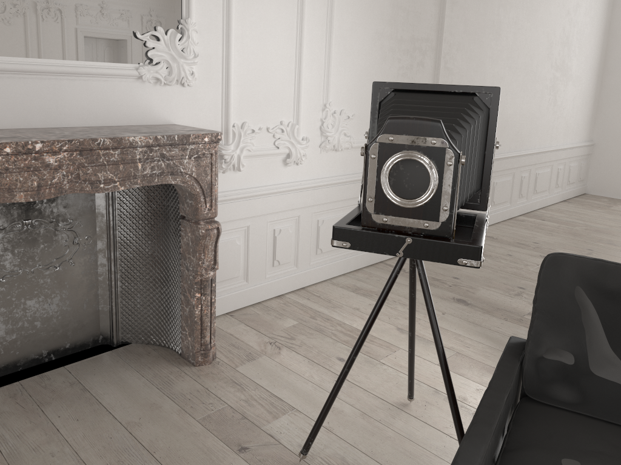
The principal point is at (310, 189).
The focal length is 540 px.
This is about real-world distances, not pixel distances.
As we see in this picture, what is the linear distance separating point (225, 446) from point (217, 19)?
223 cm

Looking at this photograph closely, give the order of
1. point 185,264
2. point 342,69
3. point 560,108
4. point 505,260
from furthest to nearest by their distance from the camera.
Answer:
point 560,108
point 505,260
point 342,69
point 185,264

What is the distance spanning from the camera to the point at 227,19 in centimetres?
312

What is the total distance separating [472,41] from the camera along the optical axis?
5.14 metres

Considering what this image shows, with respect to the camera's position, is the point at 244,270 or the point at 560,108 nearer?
the point at 244,270

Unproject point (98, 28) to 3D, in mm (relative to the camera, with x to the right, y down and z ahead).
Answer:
(-1035, -787, 2619)

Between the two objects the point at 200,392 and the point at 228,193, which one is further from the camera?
the point at 228,193

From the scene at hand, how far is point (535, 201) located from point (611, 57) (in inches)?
108

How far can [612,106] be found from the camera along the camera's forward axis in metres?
7.90

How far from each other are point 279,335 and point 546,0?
16.8ft

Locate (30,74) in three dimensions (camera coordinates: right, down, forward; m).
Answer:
(-1.27, -0.52, 2.43)

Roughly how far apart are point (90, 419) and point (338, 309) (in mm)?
1739

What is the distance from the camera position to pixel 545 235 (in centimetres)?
574

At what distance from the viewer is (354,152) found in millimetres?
4167

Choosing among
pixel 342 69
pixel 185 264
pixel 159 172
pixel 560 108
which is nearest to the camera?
pixel 159 172

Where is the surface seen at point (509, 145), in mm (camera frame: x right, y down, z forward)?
(2271, -510, 6111)

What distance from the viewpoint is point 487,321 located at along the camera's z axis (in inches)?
140

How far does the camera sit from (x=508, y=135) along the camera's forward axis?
6045mm

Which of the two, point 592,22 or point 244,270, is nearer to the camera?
point 244,270

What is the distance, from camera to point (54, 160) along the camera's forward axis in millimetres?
2122

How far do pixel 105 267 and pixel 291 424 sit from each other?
52.4 inches

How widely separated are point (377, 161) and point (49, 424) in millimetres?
1834

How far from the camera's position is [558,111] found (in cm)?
697
